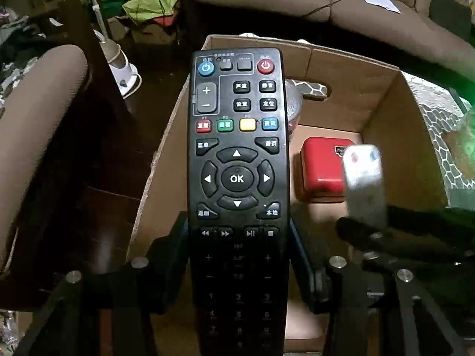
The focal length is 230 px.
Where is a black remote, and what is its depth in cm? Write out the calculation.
Location: (236, 170)
Edge pixels: (188, 211), (288, 209)
Apparent size = √((288 − 188)² + (211 − 209)²) = 100 px
Real size ≈ 4.5 cm
Distance = focal length × real size / apparent size = 230 × 4.5 / 100 = 10.3 cm
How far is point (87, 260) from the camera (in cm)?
61.6
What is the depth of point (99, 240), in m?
0.66
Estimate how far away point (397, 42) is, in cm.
79.8
